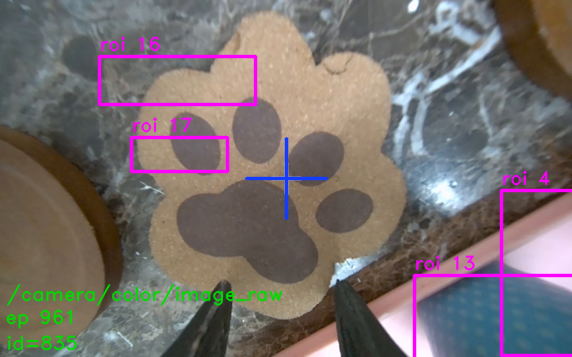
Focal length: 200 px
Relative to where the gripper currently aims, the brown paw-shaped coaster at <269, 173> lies 0.5 cm left and 5.0 cm up.
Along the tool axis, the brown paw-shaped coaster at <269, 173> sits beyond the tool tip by 1.8 cm.
